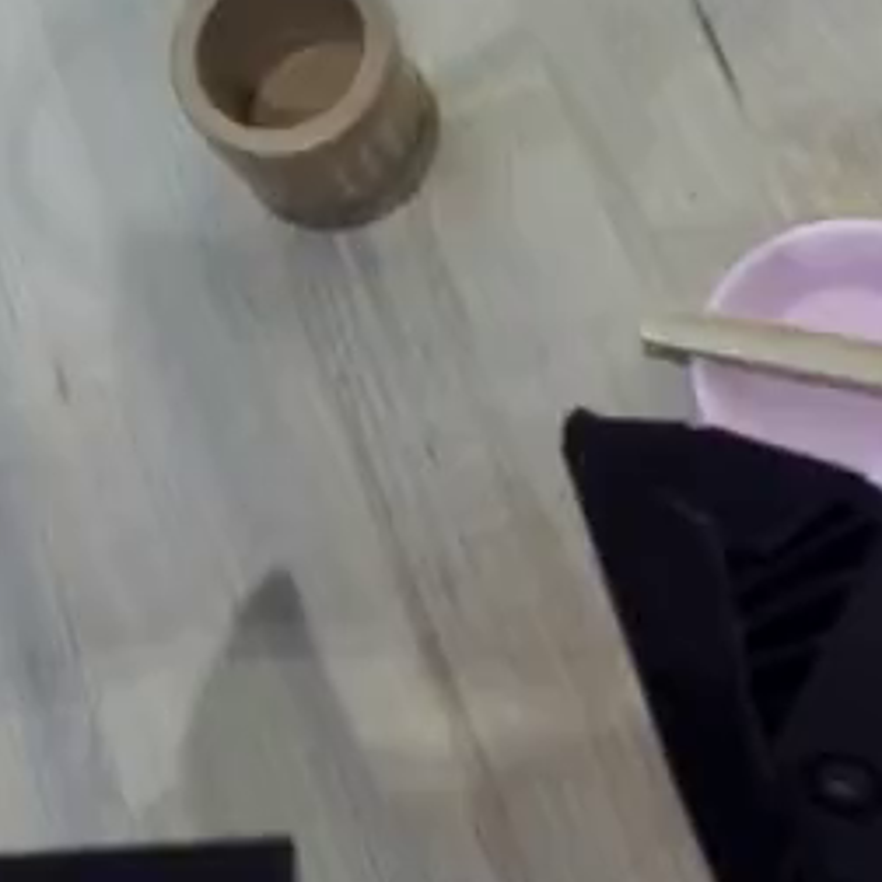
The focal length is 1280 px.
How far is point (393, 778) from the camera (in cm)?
33.8
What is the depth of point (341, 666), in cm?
34.6
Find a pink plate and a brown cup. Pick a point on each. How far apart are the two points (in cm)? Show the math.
Pink plate: pixel (866, 278), depth ~ 32.8 cm
Brown cup: pixel (323, 155), depth ~ 31.8 cm
Gap across the image ~ 14.3 cm
Depth gap = 32.8 - 31.8 = 1.0 cm
Total distance = sqrt(gap across the image**2 + depth gap**2) = sqrt(14.3**2 + 1.0**2) = 14.3 cm
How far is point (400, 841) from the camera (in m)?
0.335
